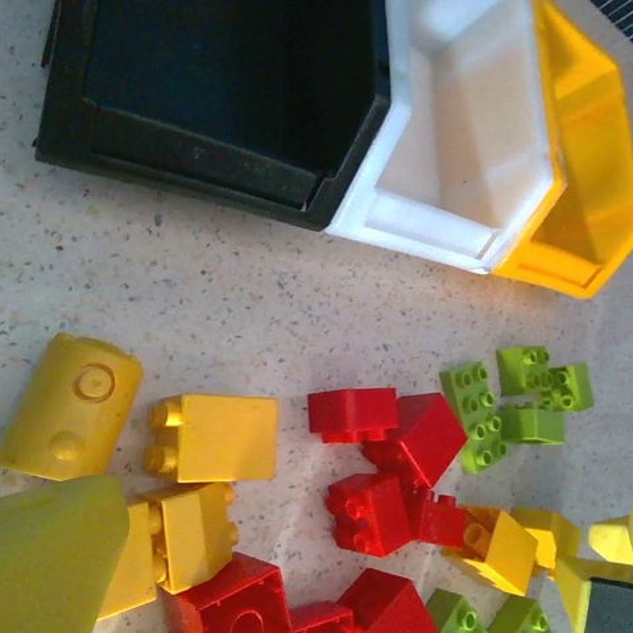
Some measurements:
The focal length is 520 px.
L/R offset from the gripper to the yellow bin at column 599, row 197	Right by 17cm.
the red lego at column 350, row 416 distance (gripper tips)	14cm.
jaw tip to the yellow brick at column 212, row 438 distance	11cm.
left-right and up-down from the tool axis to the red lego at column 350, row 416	Left by 1cm; down by 7cm.
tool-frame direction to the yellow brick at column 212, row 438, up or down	Down.
